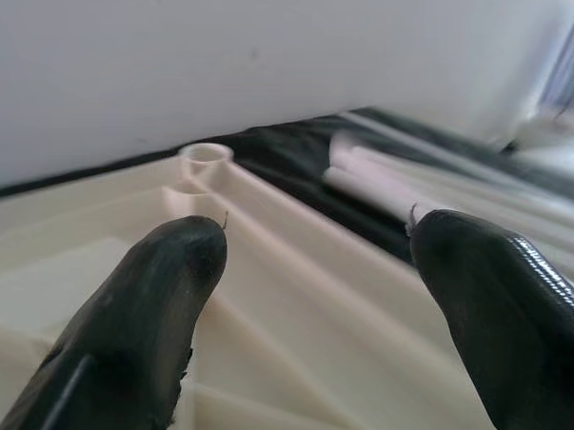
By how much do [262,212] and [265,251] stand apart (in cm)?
5.4

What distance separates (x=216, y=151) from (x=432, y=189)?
250 mm

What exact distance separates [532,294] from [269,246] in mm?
275

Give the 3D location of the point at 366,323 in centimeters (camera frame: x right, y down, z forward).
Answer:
(5.4, 7.4, 26.2)

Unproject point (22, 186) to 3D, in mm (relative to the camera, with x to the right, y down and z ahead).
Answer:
(-292, -31, 425)

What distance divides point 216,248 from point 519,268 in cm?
6.2

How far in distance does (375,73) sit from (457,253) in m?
0.792

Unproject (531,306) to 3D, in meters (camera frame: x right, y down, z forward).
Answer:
(0.039, 0.015, 0.061)

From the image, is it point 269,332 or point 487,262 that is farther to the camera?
point 269,332

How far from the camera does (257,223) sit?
35.3cm

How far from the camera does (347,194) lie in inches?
17.25

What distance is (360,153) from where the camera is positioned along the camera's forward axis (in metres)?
0.510

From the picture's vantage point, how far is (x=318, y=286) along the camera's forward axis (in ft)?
0.964

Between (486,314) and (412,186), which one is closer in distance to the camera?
(486,314)

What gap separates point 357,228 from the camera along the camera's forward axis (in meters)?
0.376

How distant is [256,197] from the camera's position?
39.3cm

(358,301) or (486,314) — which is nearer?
(486,314)

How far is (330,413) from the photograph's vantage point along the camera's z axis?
0.199 metres

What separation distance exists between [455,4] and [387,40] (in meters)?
0.209

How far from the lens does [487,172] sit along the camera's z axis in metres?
0.522

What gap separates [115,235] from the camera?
34.3 cm

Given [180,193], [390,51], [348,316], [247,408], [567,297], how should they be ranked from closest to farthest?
1. [567,297]
2. [247,408]
3. [348,316]
4. [180,193]
5. [390,51]

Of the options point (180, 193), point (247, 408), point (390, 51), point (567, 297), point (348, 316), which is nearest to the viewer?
point (567, 297)
